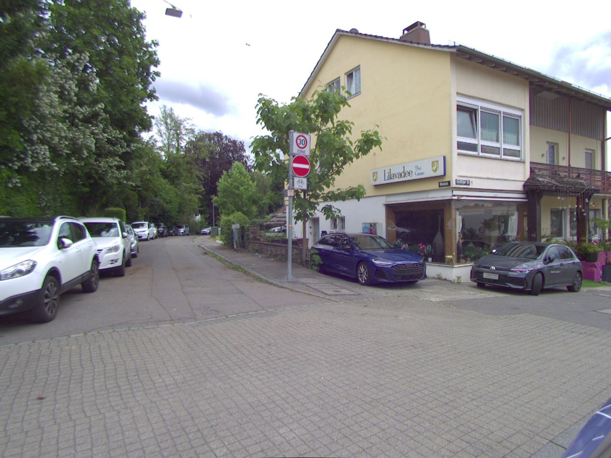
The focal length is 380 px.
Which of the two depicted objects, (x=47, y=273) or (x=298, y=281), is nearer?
(x=47, y=273)

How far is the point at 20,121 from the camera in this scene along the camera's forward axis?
29.8 ft

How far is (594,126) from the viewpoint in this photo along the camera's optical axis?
20.0 m

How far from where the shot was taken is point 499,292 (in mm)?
10269

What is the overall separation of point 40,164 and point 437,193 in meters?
12.0

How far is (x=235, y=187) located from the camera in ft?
144

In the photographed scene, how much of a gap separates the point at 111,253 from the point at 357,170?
9.98m

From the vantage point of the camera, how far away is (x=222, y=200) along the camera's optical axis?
1741 inches

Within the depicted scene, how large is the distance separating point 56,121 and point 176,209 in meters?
41.9

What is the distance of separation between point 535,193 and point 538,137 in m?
4.67

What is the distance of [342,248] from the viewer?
39.4ft

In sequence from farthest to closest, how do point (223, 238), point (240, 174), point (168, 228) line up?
1. point (168, 228)
2. point (240, 174)
3. point (223, 238)

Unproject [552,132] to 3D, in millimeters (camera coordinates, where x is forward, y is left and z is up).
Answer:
(17897, -11647, 4384)

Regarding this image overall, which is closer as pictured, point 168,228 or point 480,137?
point 480,137

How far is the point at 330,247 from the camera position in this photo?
12792mm

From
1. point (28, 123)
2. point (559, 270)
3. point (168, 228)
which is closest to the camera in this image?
point (28, 123)

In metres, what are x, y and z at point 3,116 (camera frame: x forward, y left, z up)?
(8.51, 6.82, 2.44)

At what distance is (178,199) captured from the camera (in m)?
53.4

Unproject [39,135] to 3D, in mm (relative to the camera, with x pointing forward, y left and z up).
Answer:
(9689, 6822, 2311)

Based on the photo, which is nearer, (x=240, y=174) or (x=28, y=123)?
(x=28, y=123)

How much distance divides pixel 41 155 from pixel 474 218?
57.1 feet

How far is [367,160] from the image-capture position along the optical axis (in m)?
15.5

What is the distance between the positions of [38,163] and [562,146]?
21452 mm
